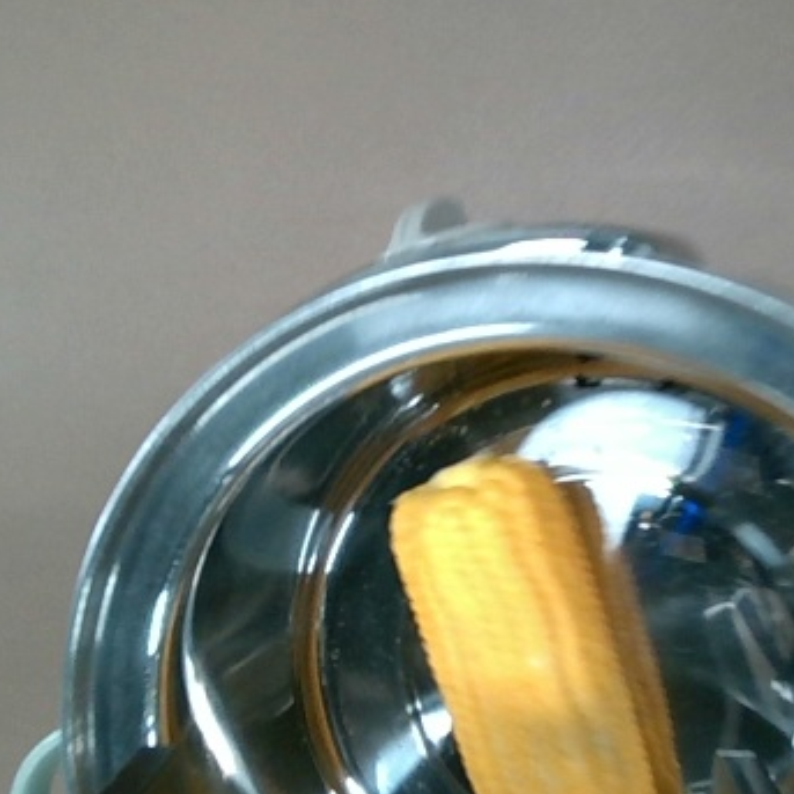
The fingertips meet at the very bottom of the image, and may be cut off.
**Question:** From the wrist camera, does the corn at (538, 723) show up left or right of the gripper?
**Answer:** right

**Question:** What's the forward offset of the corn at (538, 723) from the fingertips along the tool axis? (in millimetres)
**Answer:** about 33 millimeters

